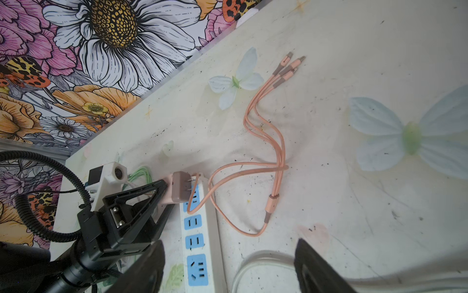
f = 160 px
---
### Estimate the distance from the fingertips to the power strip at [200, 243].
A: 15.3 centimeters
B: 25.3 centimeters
A

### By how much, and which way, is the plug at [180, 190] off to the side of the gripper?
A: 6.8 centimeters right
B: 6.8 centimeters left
B

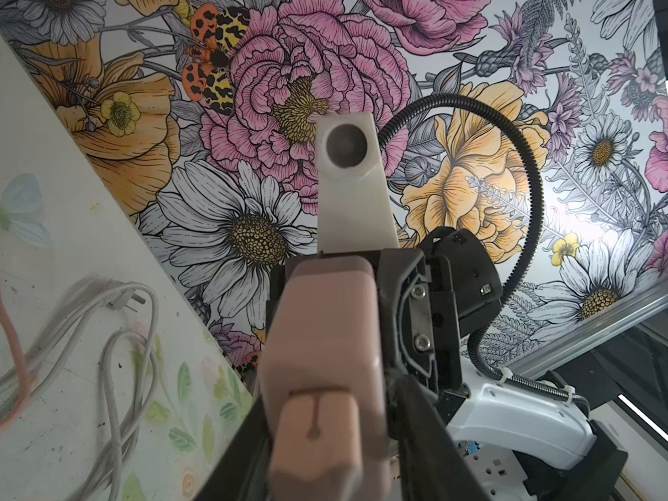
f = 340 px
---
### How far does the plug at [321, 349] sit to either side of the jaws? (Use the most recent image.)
0.4 centimeters left

